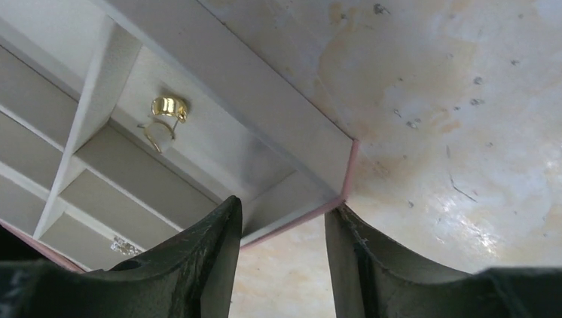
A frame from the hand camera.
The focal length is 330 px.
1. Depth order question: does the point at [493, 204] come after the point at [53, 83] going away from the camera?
No.
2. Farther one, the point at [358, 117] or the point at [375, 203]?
The point at [375, 203].
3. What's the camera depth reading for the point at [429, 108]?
Roughly 0.107 m.
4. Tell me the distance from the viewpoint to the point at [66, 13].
Roughly 0.126 m.
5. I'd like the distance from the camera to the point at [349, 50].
Roughly 0.102 m.
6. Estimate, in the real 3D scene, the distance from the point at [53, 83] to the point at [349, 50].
Roughly 0.140 m.
